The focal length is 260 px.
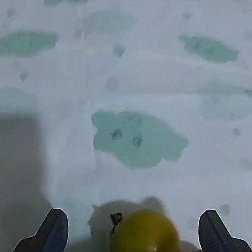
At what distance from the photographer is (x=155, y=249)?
0.357ft

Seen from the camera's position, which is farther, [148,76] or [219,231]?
[148,76]

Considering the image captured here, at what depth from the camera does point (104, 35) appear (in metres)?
0.242

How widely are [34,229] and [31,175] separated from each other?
1.34 inches

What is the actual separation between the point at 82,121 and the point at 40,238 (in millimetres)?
102

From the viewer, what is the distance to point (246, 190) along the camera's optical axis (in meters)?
0.166

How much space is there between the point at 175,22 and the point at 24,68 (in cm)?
17.2

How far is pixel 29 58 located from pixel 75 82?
51 millimetres

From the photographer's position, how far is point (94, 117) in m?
0.183

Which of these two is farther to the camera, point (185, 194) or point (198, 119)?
point (198, 119)

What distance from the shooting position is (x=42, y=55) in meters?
0.215

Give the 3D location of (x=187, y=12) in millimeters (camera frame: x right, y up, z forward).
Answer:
(75, 142, 296)

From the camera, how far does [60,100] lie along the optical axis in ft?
0.618

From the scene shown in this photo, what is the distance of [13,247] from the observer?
125 millimetres

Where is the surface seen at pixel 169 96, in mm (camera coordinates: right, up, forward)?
(35, 24, 206)

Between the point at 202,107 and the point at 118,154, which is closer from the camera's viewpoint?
the point at 118,154

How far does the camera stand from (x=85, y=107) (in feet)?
0.615

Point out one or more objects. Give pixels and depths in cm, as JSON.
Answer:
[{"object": "bench", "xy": [216, 97], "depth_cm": 21.4}, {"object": "green round fruit", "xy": [144, 244], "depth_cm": 10.9}]
